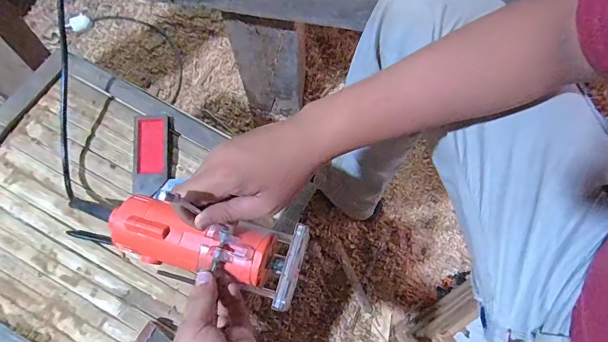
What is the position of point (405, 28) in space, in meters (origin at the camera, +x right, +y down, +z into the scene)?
(0.106, -0.148, 0.400)

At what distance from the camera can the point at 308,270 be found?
2.596ft

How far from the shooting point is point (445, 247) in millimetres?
843

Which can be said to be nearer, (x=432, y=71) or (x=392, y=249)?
(x=432, y=71)

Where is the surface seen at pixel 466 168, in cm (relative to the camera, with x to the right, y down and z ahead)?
(17.7, -0.3, 41.0)

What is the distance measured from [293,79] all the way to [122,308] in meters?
0.50

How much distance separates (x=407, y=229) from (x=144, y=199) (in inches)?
23.45

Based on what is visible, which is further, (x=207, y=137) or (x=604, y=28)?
(x=207, y=137)

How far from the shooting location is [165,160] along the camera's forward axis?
1.643 ft

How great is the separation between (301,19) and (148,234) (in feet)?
1.18

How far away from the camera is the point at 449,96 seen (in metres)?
0.34

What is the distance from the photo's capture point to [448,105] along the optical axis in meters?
0.34

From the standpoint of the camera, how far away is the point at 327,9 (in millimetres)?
532

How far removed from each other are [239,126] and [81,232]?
0.47 m

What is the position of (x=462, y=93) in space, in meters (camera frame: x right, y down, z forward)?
(0.142, -0.069, 0.339)

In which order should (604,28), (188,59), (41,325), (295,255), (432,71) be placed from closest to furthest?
(604,28), (432,71), (295,255), (41,325), (188,59)

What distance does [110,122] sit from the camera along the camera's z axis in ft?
1.73

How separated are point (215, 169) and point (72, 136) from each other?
0.31m

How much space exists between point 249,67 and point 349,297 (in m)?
0.50

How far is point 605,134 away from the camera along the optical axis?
0.40 meters

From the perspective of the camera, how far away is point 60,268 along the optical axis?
1.523 feet

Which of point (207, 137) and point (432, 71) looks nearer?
point (432, 71)

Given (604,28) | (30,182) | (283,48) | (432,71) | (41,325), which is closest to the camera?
(604,28)
